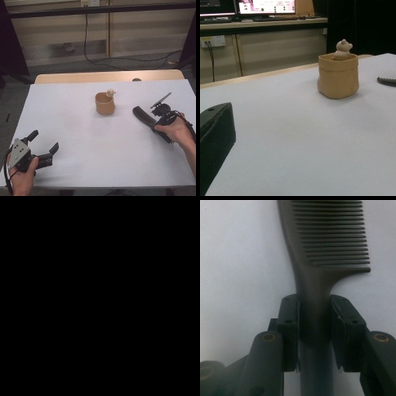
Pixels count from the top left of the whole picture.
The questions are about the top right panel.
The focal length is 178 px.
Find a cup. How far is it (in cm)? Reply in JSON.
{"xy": [338, 75], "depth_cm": 33.3}
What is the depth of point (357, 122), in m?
0.282
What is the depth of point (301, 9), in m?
1.924
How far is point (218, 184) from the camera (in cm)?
18.4
